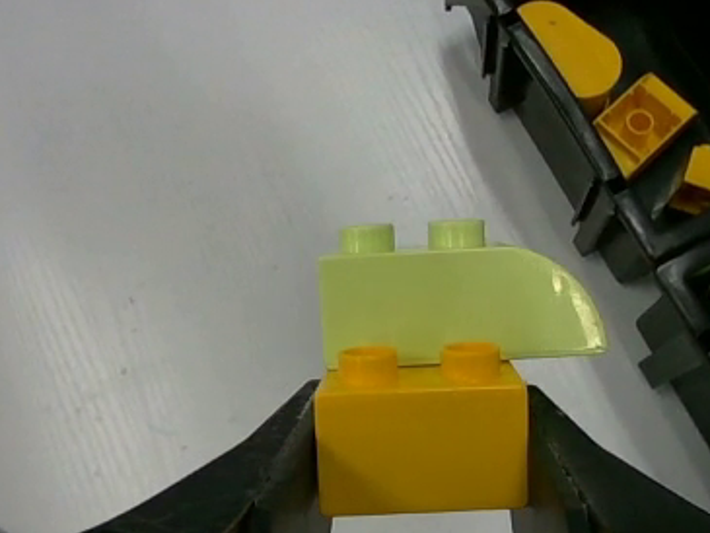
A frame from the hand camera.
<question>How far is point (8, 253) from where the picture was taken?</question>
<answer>40.5 cm.</answer>
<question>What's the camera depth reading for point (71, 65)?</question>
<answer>43.5 cm.</answer>
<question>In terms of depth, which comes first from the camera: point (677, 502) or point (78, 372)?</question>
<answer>Point (677, 502).</answer>
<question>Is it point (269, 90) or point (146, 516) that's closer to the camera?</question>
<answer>Point (146, 516).</answer>
